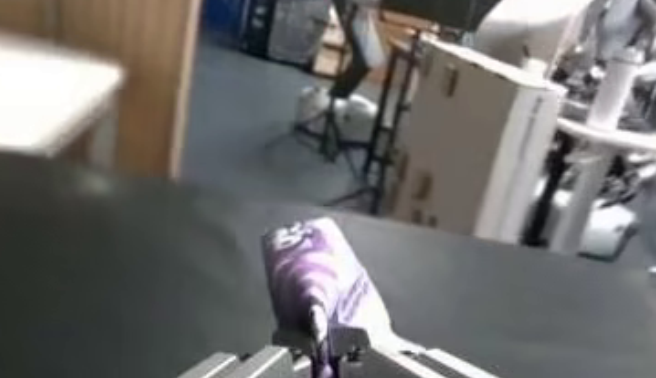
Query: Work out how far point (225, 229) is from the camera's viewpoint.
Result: The depth is 51.1 centimetres.
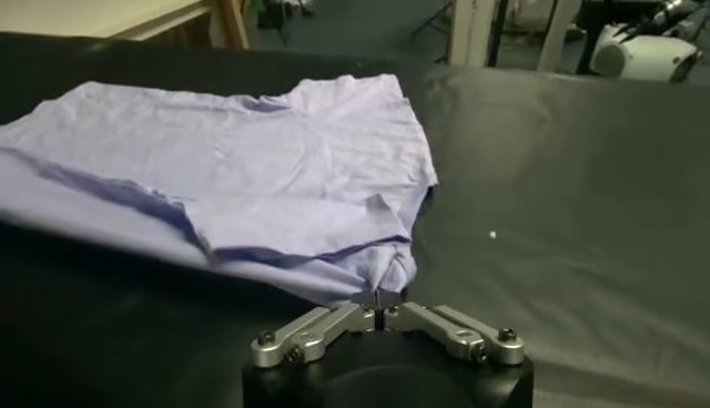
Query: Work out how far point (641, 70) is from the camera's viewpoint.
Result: The depth is 218.1 centimetres.
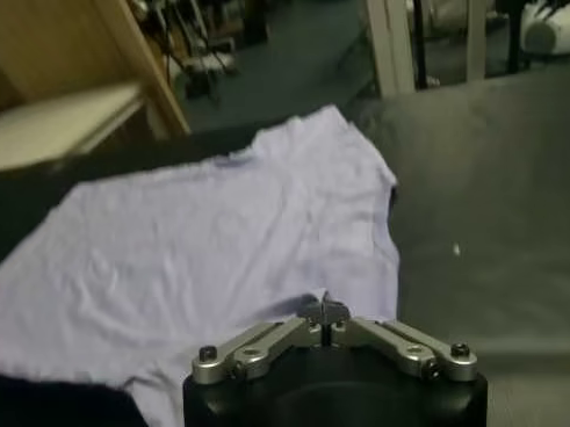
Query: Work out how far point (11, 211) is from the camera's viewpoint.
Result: The depth is 72.6 centimetres.
